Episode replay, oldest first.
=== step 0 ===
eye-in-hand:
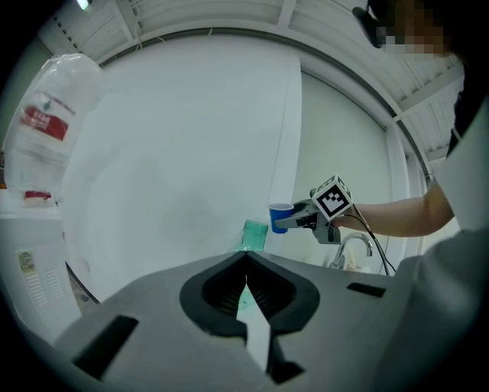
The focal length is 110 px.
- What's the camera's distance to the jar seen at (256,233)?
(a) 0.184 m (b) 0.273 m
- (b) 0.273 m
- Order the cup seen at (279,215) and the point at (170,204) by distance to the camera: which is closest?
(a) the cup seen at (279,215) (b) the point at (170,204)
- (a) the cup seen at (279,215)
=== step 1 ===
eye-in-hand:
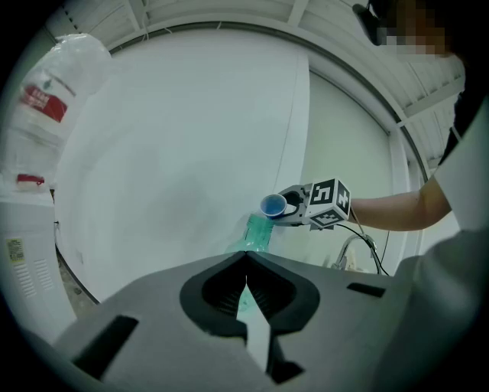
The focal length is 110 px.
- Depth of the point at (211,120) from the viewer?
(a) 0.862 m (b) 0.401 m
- (b) 0.401 m
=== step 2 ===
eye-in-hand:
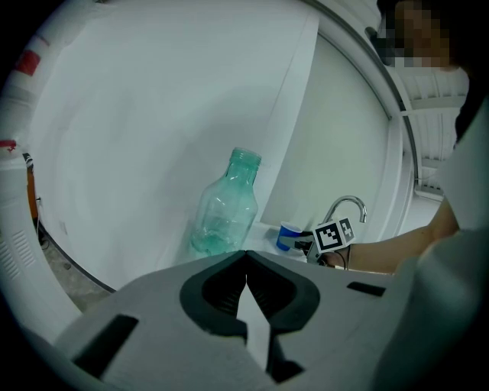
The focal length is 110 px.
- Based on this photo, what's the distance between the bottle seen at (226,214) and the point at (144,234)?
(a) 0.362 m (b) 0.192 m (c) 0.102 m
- (a) 0.362 m
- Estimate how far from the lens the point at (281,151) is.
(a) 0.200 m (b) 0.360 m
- (b) 0.360 m
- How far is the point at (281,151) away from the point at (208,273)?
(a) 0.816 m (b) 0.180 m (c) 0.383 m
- (c) 0.383 m
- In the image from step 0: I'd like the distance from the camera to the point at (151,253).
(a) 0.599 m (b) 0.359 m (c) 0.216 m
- (b) 0.359 m
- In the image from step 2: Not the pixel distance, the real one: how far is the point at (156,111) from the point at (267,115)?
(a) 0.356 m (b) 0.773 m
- (a) 0.356 m
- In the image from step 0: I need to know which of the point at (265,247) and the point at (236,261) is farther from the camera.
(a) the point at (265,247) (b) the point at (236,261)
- (a) the point at (265,247)
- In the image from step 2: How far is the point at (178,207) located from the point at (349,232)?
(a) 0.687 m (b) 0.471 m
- (b) 0.471 m
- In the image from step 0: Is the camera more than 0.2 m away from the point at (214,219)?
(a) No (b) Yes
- (b) Yes
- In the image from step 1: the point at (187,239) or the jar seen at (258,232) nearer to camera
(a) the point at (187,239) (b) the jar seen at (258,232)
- (b) the jar seen at (258,232)
